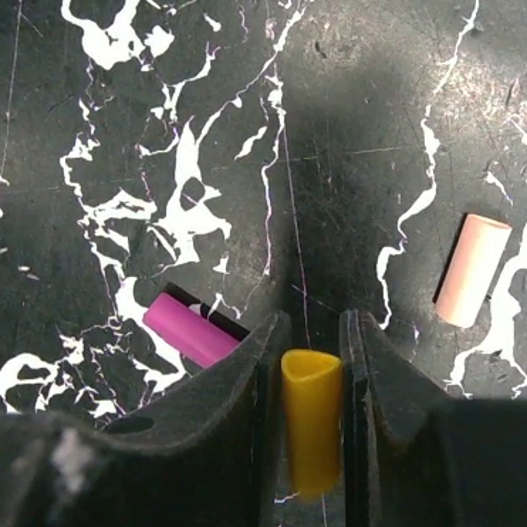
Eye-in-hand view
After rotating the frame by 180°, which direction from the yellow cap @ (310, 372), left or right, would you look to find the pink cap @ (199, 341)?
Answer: right
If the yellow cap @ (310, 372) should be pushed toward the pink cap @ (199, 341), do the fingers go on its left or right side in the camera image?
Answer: right
